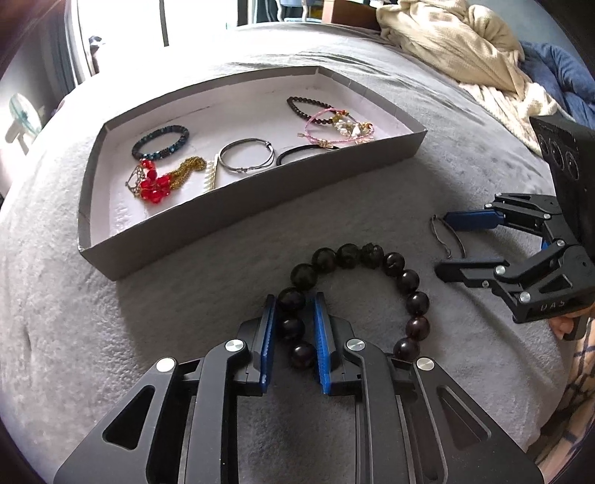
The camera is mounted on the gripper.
Which is closer: the surface at column 180, row 111, the surface at column 304, row 437? Use a full sentence. The surface at column 180, row 111 and the surface at column 304, row 437 differ in depth, and the closer of them is the surface at column 304, row 437.
Which of the surface at column 135, row 240 and the surface at column 291, row 440 is at the greater distance from the camera? Use a full sentence. Between the surface at column 135, row 240 and the surface at column 291, row 440, the more distant from the lens is the surface at column 135, row 240.
Which is closer to where the photo was taken from, the surface at column 141, row 231 or the surface at column 356, row 190? Use a full sentence. Comparing how far the surface at column 141, row 231 and the surface at column 356, row 190 are from the camera, the nearer is the surface at column 141, row 231.
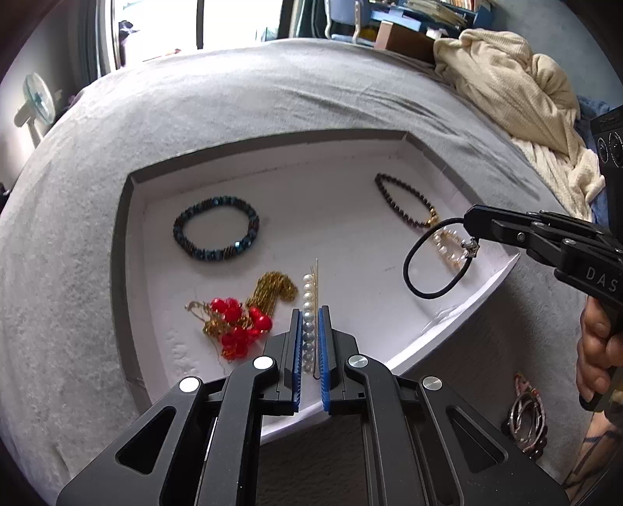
Which is closer: the surface at column 433, row 103, the surface at column 165, row 199? Use a full sentence. The surface at column 433, row 103 and the surface at column 165, row 199 differ in depth, and the closer of them is the surface at column 165, row 199.
Which of the surface at column 135, row 249 and the surface at column 411, row 169 is at the greater distance from the camera? Use a full sentence. Between the surface at column 135, row 249 and the surface at column 411, row 169, the more distant from the lens is the surface at column 411, row 169.
Which is closer to where the photo was taken from, the surface at column 472, row 152 or the surface at column 502, row 214? Use a full sentence. Comparing how far the surface at column 472, row 152 and the surface at column 502, row 214 are from the camera, the nearer is the surface at column 502, row 214.
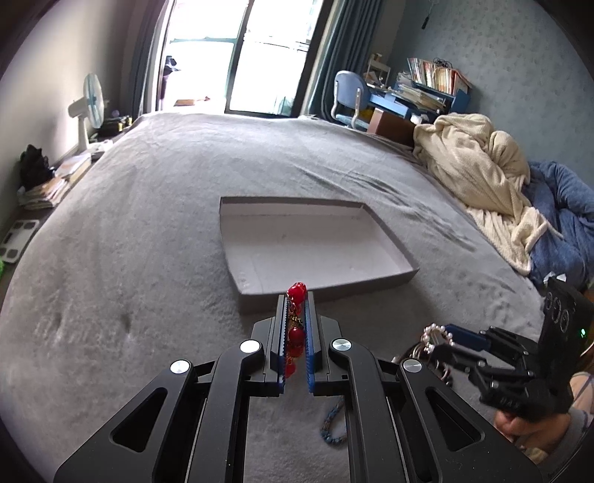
Which is closer: the surface at column 363, row 127, the surface at column 479, row 355? Use a full sentence. The surface at column 363, row 127 and the surface at column 479, row 355 differ in depth, and the closer of them is the surface at column 479, row 355.
Which of the surface at column 404, row 83 and the surface at column 461, row 222 is at the greater distance from the camera? Use a full sentence. Between the surface at column 404, row 83 and the surface at column 461, row 222, the more distant from the lens is the surface at column 404, row 83.
Which is closer to where the photo was taken from, the surface at column 401, row 76 or the surface at column 244, row 139? Use a full sentence. Comparing how far the surface at column 401, row 76 and the surface at column 244, row 139 are from the camera, the nearer is the surface at column 244, row 139.
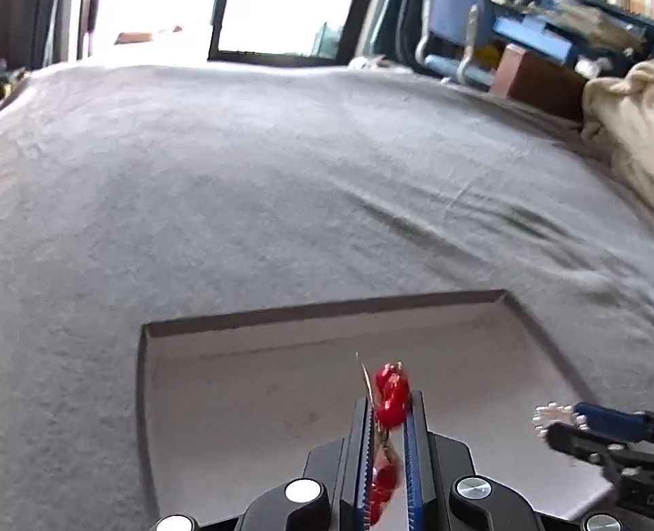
Which is closer: the surface at column 212, row 419, the surface at column 199, row 216? Use a full sentence. The surface at column 212, row 419 and the surface at column 199, row 216 differ in depth, and the closer of them is the surface at column 212, row 419.
Which of the surface at column 243, row 141 and the surface at column 574, row 393 is at the greater distance from the camera? Use a full sentence. Between the surface at column 243, row 141 and the surface at column 574, row 393, the more distant from the lens is the surface at column 243, row 141.
Which is closer to where the photo was taken from, the surface at column 85, row 313 or the surface at column 50, row 444? Use a full sentence. Comparing how far the surface at column 85, row 313 and the surface at column 50, row 444 are from the camera, the nearer is the surface at column 50, row 444.
